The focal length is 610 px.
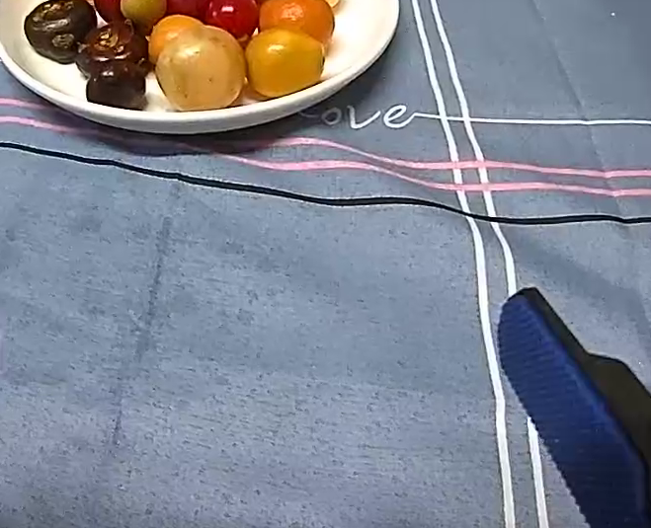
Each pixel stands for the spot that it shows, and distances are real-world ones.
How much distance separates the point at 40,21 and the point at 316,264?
21.6 centimetres

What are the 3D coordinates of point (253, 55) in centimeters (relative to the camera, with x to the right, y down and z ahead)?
(-3.6, -10.6, 29.5)

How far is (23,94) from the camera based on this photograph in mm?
308

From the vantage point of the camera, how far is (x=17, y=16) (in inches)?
12.52

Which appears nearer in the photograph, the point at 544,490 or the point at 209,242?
the point at 544,490

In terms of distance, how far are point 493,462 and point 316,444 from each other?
0.221 ft

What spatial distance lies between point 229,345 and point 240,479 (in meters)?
0.06

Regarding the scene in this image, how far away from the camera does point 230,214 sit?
0.28 m

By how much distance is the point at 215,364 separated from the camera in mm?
236

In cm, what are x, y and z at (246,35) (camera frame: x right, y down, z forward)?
(-4.3, -12.7, 31.8)

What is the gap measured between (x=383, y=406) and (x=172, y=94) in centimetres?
17.7

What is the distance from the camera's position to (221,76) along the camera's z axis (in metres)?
0.28

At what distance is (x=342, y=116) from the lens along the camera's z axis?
329 millimetres

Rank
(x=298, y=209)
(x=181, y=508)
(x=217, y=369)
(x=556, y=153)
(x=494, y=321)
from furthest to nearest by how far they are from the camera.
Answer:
(x=556, y=153)
(x=298, y=209)
(x=494, y=321)
(x=217, y=369)
(x=181, y=508)

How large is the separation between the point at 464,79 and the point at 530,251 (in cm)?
12.3

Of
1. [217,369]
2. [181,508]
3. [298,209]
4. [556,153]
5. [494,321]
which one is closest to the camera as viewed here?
[181,508]

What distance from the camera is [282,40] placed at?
0.29 m

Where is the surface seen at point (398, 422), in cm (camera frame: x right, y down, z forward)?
(2.9, 6.2, 22.8)

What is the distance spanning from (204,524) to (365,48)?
25.7cm

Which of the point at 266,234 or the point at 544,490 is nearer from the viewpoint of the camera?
the point at 544,490

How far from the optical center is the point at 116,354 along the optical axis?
0.23 meters

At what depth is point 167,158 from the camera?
29.3cm

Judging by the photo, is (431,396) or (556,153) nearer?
(431,396)
